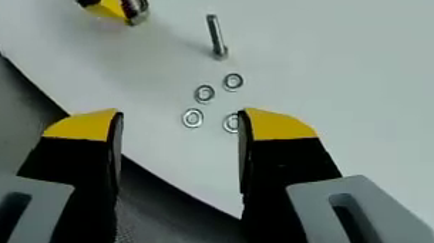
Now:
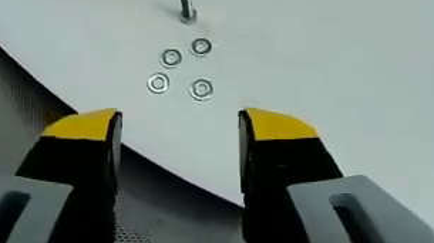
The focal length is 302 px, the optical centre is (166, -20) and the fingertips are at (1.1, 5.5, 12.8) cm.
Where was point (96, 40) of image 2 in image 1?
[130, 79]
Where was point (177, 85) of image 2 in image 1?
[210, 120]
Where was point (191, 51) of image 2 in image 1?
[223, 87]
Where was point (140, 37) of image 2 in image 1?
[172, 75]
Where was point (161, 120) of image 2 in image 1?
[194, 153]
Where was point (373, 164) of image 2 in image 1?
[398, 185]
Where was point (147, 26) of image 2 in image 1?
[179, 64]
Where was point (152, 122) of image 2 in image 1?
[185, 155]
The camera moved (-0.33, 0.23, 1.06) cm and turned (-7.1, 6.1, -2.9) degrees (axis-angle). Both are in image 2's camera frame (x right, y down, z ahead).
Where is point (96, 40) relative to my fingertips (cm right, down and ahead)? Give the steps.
Match in image 1: (130, 79)
Lens distortion: small
Without the rotation = (130, 79) rotated by (7.1, -6.1, 2.9) degrees = (95, 38)
Disparity in y = 38 − 40 = -2 px, too small to triangulate
Depth ≈ 29.9 cm
Right of the camera ≈ -7.3 cm
Down from the camera ≈ 6.2 cm
From the fingertips = (right, down, depth) − fingertips = (-7.3, 6.2, 29.9) − (1.1, 5.5, 12.8) = (-8.4, 0.7, 17.1) cm
Would closing now pinch that exact spot? no
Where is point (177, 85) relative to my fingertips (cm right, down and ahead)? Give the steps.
Match in image 1: (210, 120)
Lens distortion: too large to triangulate
Depth ≈ 25.6 cm
Right of the camera ≈ 0.9 cm
Down from the camera ≈ 9.4 cm
From the fingertips = (right, down, depth) − fingertips = (0.9, 9.4, 25.6) − (1.1, 5.5, 12.8) = (-0.2, 3.9, 12.8) cm
Would closing now pinch that exact spot? no
